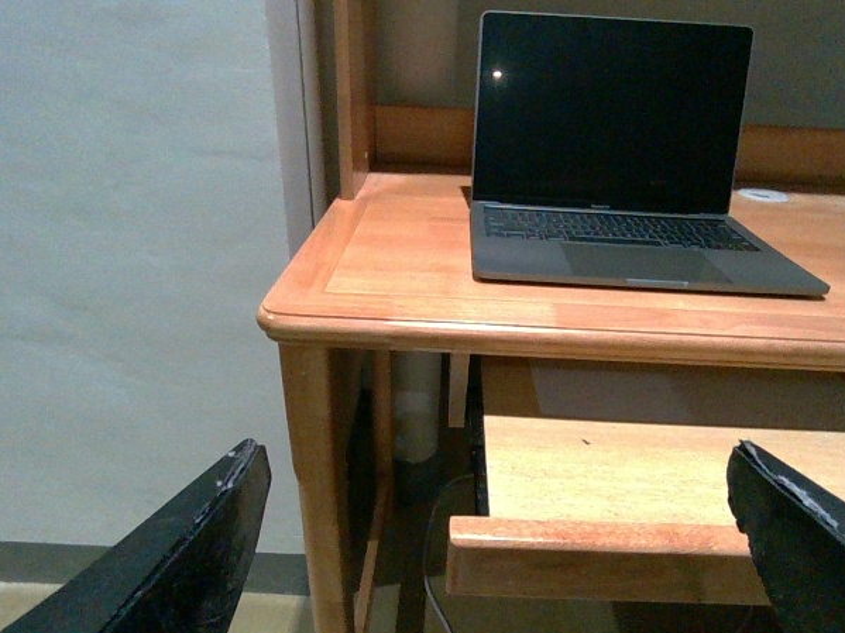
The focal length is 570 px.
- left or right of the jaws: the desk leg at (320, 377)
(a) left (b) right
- (a) left
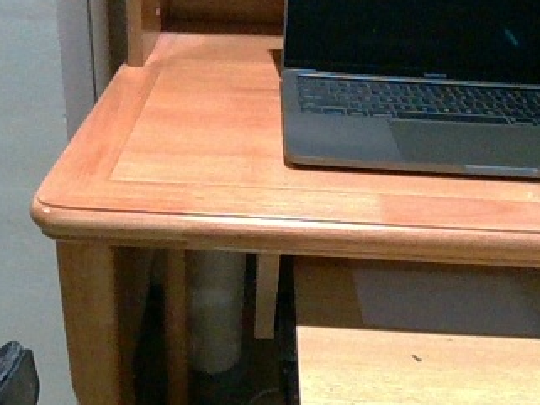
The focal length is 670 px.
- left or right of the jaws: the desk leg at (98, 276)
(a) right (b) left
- (b) left
